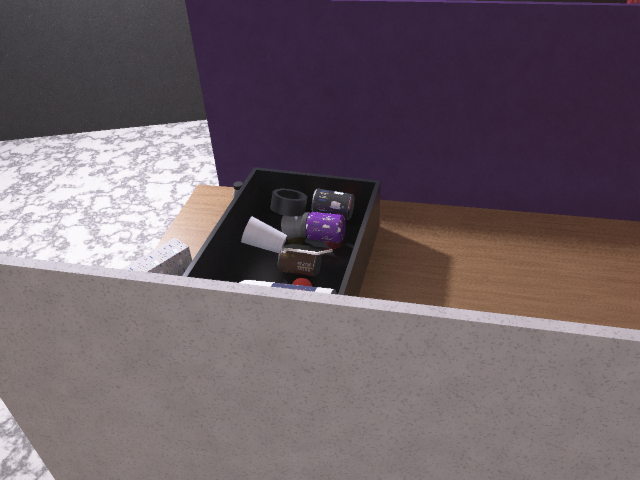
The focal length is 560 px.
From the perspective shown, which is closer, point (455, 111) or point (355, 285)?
point (355, 285)

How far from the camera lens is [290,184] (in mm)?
1747

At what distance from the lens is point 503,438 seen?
89.4 centimetres

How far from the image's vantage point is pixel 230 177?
2200 mm

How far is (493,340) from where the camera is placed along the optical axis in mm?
762

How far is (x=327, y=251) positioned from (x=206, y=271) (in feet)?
1.062

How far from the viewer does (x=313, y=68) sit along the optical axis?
6.064 ft

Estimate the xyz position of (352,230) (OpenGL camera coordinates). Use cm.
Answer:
(10.2, 3.0, -175.9)

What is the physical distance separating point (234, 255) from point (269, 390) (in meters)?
0.762

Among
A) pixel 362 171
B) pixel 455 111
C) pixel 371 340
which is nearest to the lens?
pixel 371 340

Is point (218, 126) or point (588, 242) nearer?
point (588, 242)

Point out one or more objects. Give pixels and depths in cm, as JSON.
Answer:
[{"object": "can", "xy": [299, 263], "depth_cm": 156.2}, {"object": "cup", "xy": [263, 236], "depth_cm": 149.2}, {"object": "jar", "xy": [323, 227], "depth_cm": 150.7}]

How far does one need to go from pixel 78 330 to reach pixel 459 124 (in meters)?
1.370

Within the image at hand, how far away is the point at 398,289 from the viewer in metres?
1.550

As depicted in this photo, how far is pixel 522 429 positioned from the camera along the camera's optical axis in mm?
870

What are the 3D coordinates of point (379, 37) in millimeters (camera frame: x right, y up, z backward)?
(184, 626, -1740)

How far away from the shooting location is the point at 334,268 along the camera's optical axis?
5.329 ft

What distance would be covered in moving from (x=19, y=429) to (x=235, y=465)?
4.389 feet
